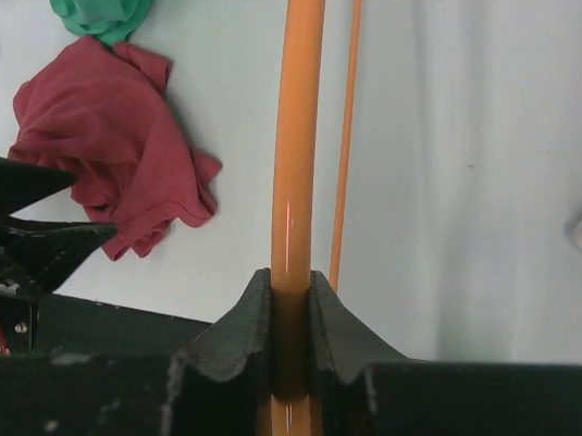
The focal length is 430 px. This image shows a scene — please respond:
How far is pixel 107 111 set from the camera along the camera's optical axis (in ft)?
1.41

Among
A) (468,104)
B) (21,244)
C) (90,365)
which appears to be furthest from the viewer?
(468,104)

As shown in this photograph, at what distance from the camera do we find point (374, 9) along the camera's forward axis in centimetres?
36.8

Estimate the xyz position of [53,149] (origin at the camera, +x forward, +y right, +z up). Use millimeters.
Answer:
(434, -242, 70)

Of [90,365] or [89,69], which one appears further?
[89,69]

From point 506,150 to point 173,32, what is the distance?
350mm

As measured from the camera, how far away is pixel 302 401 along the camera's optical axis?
113mm

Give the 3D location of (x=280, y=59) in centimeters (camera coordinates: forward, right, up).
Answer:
(40.4, -1.0, 15.1)

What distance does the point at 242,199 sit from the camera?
423 mm

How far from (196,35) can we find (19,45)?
27.6cm

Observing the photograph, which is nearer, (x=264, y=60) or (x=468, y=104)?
(x=468, y=104)

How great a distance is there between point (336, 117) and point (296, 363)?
303mm

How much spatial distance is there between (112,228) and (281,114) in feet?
1.01

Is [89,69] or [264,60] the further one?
[89,69]

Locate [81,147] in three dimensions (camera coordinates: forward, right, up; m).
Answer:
(0.430, -0.212, 0.071)

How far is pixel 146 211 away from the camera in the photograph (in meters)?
0.42

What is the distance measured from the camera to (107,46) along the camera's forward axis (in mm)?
480

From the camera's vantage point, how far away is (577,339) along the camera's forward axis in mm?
312

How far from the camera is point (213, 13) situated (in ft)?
1.42

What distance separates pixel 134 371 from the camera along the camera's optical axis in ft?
0.11

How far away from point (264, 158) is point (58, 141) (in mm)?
213

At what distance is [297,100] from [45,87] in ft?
1.52

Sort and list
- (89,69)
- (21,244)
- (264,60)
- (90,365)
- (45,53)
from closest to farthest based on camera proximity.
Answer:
(90,365), (21,244), (264,60), (89,69), (45,53)
